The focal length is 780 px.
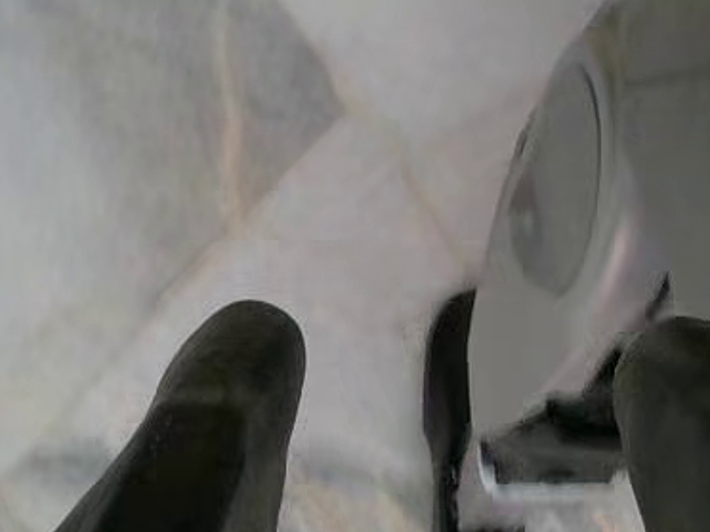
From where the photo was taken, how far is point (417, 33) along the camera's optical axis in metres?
0.55

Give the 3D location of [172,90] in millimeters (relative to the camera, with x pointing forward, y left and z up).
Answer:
(563, 127, 122)

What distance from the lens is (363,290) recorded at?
1.760ft

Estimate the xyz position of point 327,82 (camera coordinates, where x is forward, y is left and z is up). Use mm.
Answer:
(554, 18, 127)

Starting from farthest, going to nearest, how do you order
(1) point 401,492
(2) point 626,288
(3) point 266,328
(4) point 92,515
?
(1) point 401,492 → (2) point 626,288 → (3) point 266,328 → (4) point 92,515

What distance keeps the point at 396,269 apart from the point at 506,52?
0.561ft

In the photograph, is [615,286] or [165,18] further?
[165,18]

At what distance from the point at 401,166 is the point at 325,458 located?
21.0 cm

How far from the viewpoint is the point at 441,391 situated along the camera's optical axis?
19.63 inches

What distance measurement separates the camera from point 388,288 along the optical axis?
535mm

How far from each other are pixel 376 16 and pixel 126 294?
0.863 feet

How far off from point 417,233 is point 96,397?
0.825 ft

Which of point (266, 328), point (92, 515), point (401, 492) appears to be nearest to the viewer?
point (92, 515)

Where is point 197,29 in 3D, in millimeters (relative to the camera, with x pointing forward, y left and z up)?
(566, 110, 166)

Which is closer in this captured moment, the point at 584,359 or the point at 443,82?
the point at 584,359

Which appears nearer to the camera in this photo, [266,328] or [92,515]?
[92,515]

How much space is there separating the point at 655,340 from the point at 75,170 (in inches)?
20.96

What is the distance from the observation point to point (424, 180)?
0.54 metres

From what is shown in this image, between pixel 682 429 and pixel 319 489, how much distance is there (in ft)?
1.56

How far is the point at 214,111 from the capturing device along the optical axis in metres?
0.56

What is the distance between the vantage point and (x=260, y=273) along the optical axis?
0.54 metres

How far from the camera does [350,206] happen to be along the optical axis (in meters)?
0.54

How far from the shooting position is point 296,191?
54.7cm
